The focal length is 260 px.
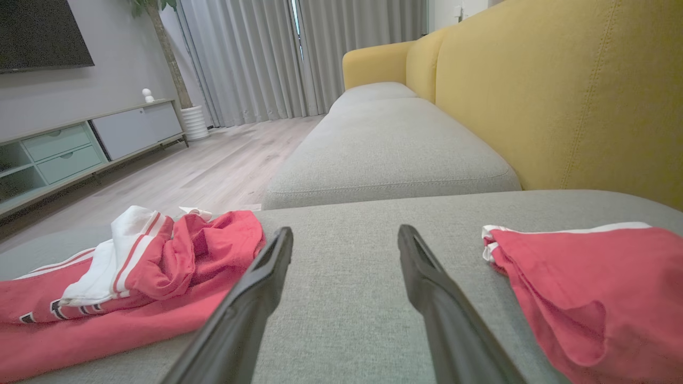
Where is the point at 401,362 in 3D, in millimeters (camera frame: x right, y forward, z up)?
(38, 167, -95)

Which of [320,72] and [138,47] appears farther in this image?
[320,72]

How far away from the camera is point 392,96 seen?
1.552m

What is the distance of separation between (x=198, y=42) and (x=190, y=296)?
13.391 feet

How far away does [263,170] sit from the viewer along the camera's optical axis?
69.52 inches

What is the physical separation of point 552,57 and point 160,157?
3050 mm

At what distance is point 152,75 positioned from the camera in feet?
8.990

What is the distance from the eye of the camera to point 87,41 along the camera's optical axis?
2086 millimetres

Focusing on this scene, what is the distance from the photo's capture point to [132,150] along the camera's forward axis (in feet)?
6.969

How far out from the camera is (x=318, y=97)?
3436mm

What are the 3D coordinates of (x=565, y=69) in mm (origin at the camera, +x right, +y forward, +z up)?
(368, 415, 238)

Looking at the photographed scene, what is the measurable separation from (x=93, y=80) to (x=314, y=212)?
2950mm

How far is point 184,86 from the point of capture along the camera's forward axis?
9.494ft

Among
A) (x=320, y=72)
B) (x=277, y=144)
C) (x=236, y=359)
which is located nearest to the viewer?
(x=236, y=359)

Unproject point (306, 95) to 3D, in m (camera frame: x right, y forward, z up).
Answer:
(-0.467, 3.440, 1.560)

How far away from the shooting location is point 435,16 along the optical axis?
2.494 m

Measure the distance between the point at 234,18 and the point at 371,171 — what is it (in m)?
3.639

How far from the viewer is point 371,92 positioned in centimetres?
185.4

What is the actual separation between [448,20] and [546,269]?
2.593 meters

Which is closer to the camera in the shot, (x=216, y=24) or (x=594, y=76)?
(x=594, y=76)

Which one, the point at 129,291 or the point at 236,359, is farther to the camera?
the point at 129,291

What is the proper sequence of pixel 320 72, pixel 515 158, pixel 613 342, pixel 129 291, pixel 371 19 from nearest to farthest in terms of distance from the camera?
1. pixel 613 342
2. pixel 129 291
3. pixel 515 158
4. pixel 371 19
5. pixel 320 72

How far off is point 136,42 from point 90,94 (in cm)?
85.9
